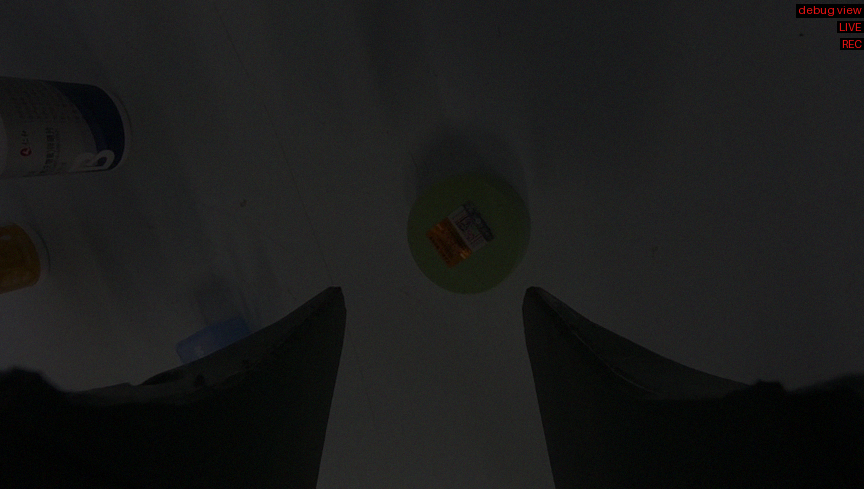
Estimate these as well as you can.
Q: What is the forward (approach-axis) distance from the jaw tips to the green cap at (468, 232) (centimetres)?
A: Around 3.3 centimeters
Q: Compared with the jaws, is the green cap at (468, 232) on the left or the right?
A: Right
